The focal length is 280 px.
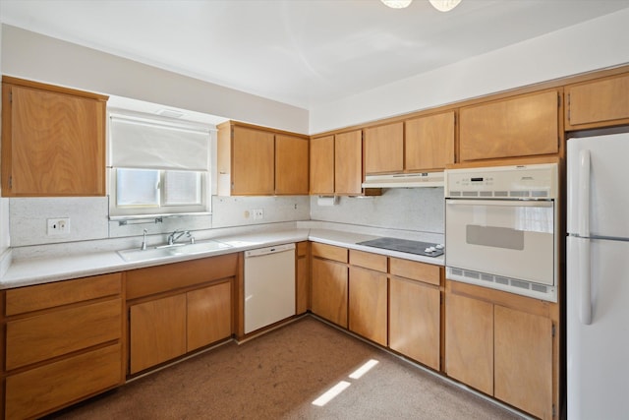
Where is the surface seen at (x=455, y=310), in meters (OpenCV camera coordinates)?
(1.02, 0.73, 2.04)

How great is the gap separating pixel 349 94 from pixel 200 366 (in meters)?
2.92

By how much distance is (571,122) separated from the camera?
5.63 ft

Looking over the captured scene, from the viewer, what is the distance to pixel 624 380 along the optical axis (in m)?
1.35

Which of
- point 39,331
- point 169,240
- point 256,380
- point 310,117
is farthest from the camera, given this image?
point 310,117

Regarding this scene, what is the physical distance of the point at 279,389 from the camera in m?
2.07

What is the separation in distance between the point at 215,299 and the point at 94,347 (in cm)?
87

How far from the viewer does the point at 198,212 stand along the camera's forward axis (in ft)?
9.37

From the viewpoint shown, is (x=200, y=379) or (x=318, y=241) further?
(x=318, y=241)

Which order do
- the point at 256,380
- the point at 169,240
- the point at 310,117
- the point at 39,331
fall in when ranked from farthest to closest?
the point at 310,117, the point at 169,240, the point at 256,380, the point at 39,331

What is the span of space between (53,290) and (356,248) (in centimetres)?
219

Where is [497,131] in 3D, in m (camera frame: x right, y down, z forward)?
(1.29, -0.55, 1.99)

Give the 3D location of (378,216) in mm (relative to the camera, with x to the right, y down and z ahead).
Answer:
(721, 77, 3158)

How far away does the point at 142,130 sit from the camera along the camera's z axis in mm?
2504

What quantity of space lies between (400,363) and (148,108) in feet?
9.95

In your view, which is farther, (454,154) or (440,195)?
(440,195)

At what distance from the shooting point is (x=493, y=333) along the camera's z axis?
6.15 feet

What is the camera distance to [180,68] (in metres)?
2.39

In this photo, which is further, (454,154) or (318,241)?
(318,241)

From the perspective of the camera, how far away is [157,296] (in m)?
2.17

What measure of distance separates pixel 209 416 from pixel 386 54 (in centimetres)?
280

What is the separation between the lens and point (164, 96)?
2344mm

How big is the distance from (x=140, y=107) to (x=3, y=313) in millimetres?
1668
